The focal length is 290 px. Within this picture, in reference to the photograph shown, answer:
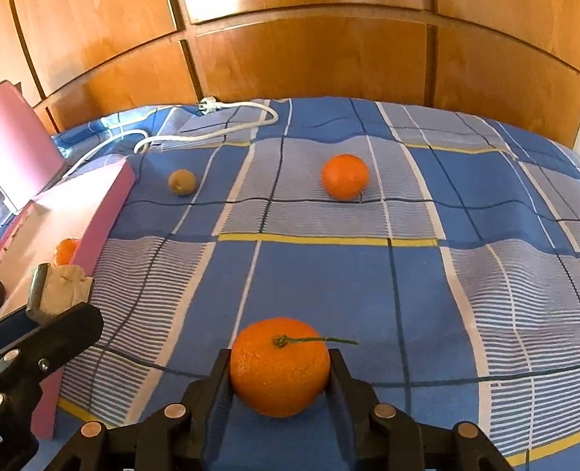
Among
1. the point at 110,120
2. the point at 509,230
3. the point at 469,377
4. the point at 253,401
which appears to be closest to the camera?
the point at 253,401

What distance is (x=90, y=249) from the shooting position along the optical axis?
202 millimetres

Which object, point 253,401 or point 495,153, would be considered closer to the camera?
point 253,401

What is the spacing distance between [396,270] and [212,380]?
133 mm

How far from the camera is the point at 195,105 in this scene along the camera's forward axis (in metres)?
0.459

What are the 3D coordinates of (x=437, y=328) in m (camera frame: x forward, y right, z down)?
(0.137, 0.082, 0.048)

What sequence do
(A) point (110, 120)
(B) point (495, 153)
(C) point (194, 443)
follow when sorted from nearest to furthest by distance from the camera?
(C) point (194, 443), (B) point (495, 153), (A) point (110, 120)

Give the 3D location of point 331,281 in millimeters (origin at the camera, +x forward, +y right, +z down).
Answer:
(174, 26, 28)

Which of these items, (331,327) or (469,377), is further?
(331,327)

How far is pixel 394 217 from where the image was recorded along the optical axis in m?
0.211

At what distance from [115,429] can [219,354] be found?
0.169 feet

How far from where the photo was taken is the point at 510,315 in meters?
0.136

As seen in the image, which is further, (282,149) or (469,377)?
(282,149)

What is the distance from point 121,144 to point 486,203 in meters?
0.507

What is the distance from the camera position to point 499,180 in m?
0.238

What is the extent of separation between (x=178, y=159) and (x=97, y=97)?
0.347 metres

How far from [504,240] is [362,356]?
0.511 ft

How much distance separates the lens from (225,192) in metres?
0.261

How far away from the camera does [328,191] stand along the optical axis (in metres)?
0.232

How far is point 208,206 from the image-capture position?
0.250m

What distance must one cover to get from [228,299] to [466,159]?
28.7 cm

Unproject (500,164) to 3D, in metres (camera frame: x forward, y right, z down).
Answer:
(0.260, 0.243, -0.094)

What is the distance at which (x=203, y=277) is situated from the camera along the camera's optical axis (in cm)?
18.8
